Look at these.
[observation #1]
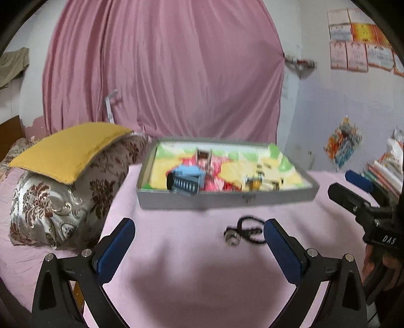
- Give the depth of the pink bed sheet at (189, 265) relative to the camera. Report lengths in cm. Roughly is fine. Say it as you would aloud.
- fifteen centimetres
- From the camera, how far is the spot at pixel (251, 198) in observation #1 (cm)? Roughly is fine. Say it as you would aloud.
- twenty-three centimetres
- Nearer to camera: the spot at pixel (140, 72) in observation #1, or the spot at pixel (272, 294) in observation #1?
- the spot at pixel (272, 294) in observation #1
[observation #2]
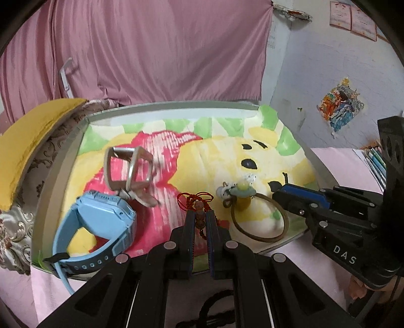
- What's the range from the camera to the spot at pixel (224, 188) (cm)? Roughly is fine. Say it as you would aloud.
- fifteen centimetres
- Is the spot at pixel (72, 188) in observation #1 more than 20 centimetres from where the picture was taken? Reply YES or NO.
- YES
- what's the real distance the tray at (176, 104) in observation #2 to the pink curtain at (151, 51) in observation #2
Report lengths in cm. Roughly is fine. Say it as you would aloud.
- ninety centimetres
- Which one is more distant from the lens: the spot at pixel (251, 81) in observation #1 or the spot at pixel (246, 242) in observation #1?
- the spot at pixel (251, 81) in observation #1
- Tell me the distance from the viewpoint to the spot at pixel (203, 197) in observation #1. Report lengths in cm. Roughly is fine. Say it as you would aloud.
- twenty-one centimetres
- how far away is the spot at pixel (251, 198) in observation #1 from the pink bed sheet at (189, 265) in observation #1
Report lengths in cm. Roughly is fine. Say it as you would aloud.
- thirteen centimetres
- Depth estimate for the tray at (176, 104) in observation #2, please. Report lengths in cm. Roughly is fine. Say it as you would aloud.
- twenty-five centimetres
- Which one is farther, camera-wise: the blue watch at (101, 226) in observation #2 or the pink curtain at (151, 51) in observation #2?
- the pink curtain
